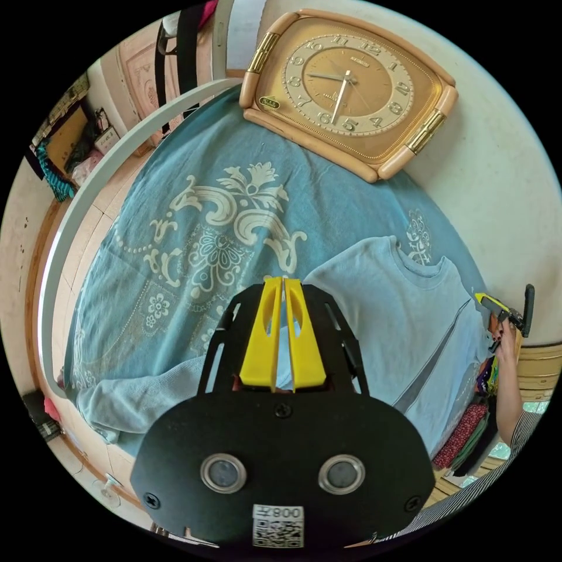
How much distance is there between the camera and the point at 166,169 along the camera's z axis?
25.3 cm

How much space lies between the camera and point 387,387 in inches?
12.35

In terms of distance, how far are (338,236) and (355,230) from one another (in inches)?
1.97

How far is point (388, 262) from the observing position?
331mm

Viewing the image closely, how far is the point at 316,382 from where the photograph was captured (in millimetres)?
62

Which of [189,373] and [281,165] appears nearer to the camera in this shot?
[189,373]

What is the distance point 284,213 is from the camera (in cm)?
30.2

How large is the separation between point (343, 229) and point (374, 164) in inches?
8.61

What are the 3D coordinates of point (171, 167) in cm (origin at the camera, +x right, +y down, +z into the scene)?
(-25.2, -26.5, 25.5)

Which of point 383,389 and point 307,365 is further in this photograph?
point 383,389

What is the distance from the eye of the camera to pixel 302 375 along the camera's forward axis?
64 millimetres

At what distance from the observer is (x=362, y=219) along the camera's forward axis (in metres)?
0.338

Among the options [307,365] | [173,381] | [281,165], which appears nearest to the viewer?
[307,365]

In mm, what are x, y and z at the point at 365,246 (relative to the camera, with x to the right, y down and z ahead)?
(174, -86, 324)

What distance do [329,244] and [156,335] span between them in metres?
0.373

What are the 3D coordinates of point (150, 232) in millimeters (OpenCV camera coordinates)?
(-262, -106, 247)

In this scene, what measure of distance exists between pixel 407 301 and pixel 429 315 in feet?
0.406

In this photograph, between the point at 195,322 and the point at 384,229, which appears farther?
the point at 384,229

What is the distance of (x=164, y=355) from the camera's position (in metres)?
0.235

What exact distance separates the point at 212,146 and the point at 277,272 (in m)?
0.336

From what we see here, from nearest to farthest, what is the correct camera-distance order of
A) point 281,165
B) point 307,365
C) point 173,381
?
point 307,365 < point 173,381 < point 281,165

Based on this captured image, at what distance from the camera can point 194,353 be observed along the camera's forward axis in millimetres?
251

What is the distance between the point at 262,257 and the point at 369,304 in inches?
9.23
